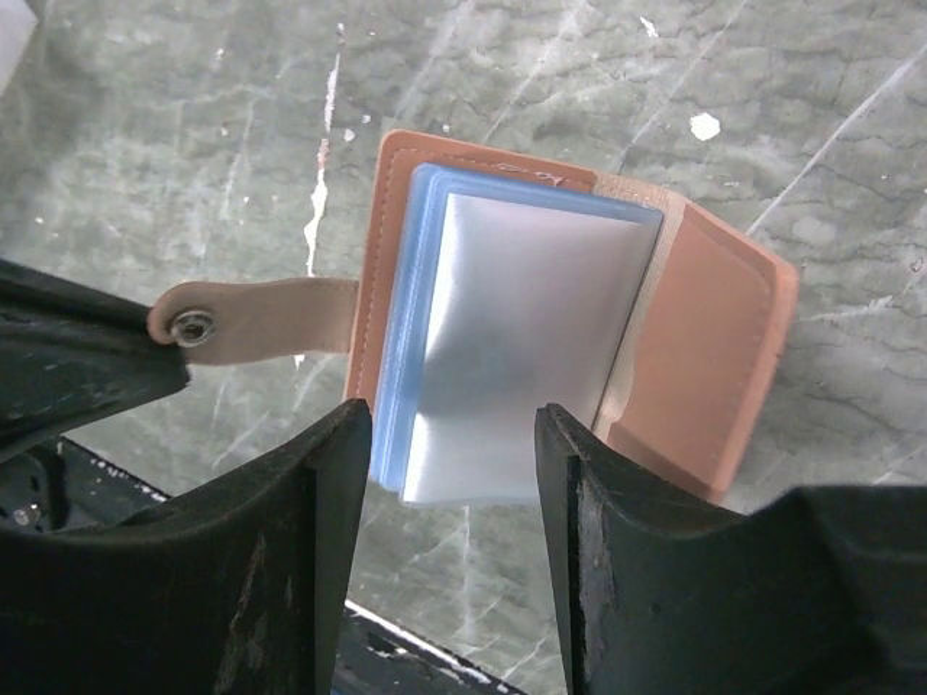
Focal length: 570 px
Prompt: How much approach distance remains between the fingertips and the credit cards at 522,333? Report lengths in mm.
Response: 17 mm.

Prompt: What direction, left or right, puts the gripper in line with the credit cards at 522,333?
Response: Right.

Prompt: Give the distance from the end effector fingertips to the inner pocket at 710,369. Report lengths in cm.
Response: 6.1 cm.

